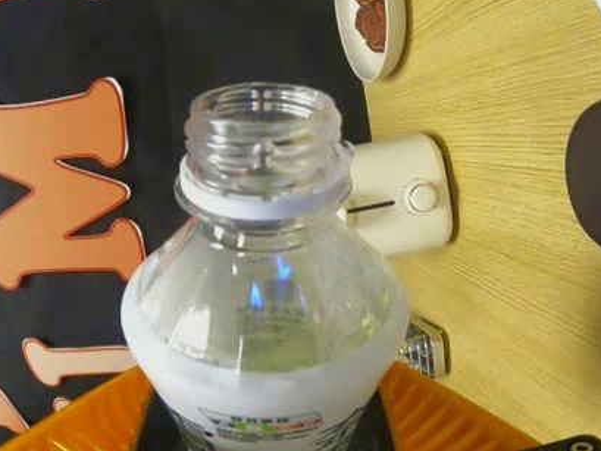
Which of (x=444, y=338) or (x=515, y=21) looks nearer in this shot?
(x=515, y=21)

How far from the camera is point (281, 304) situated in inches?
3.46

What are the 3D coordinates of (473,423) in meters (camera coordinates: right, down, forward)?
(0.043, 0.058, 0.106)

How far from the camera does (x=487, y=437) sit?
99 mm

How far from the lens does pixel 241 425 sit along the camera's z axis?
0.093m

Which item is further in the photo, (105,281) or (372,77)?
(105,281)

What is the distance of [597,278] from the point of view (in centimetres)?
26.6

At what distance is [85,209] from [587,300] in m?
0.652

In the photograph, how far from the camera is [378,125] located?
2.011 feet

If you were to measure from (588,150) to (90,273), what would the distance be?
0.682 metres

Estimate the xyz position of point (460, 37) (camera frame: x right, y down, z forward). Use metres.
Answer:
(0.143, -0.182, 0.373)

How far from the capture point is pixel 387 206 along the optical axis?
41.3 cm

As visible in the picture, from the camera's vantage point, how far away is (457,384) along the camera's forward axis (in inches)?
18.35

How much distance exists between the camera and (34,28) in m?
0.614

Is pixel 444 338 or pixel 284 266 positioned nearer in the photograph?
pixel 284 266

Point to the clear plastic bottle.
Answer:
(268, 296)

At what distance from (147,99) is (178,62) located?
78mm

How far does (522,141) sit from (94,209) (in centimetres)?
58.9
